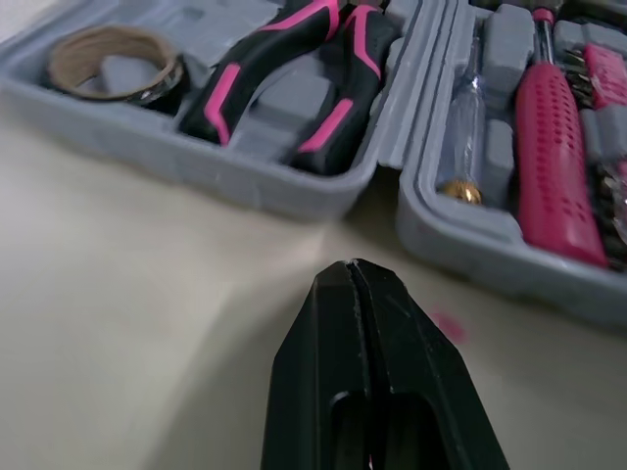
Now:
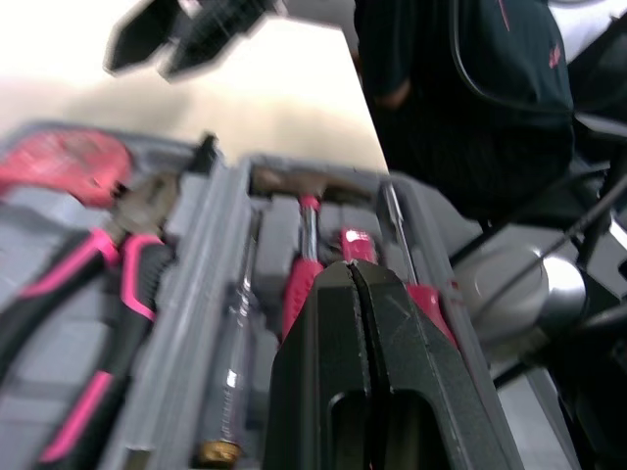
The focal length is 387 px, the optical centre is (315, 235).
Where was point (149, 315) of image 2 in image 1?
[379, 74]
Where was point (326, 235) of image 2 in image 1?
[564, 48]
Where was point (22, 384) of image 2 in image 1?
[266, 106]
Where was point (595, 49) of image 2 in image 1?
out of view
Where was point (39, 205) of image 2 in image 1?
out of view
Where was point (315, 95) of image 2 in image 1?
out of view
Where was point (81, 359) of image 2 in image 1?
[316, 98]
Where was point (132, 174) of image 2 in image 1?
out of view
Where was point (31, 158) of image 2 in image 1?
out of view
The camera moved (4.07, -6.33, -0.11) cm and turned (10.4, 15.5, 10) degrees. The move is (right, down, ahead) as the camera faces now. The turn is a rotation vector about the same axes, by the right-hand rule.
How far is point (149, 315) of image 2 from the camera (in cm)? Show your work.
Match in image 1: (379, 74)
Lens distortion: small
Without the rotation = (379, 74) rotated by (-10.4, -15.5, -10) degrees = (252, 152)
Disparity in y = 152 - 315 = -163 px
Pixels from centre = 152 - 235 = -83 px
Depth = (focal length * move down - pixels from centre * move ahead) / disparity = (387 * (-6.33) - (-83) * (-0.11)) / (-163) = (-2449.71 - 9.13) / (-163) = -2458.84 / (-163) = 15.1 cm
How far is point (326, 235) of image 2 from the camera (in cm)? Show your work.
Match in image 1: (564, 48)
Lens distortion: small
Without the rotation = (564, 48) rotated by (-10.4, -15.5, -10) degrees = (401, 119)
Disparity in y = 119 - 235 = -116 px
Pixels from centre = 119 - 235 = -116 px
Depth = (focal length * move down - pixels from centre * move ahead) / disparity = (387 * (-6.33) - (-116) * (-0.11)) / (-116) = (-2449.71 - 12.76) / (-116) = -2462.47 / (-116) = 21.2 cm
